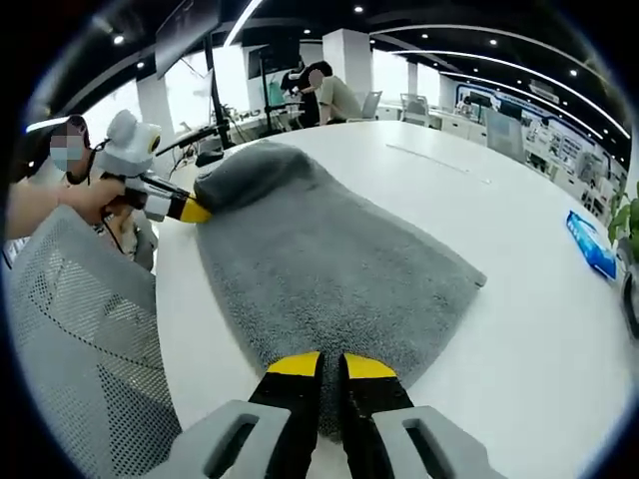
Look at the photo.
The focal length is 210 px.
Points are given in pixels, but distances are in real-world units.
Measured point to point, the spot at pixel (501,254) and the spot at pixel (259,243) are 10.5 inches apart.
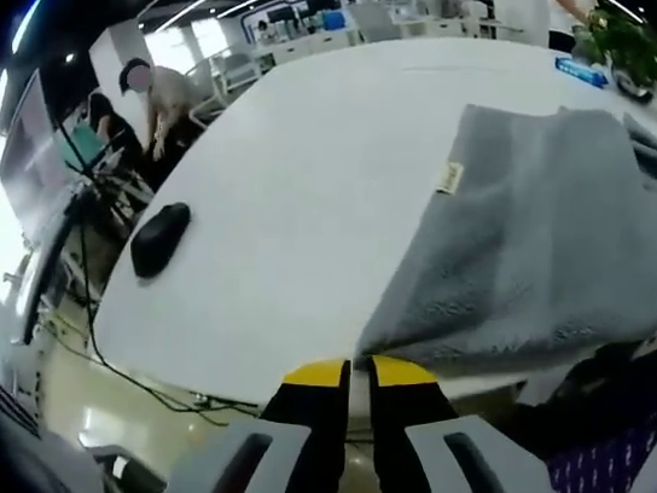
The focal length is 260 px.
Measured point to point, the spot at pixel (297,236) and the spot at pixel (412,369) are 5.4 inches apart.
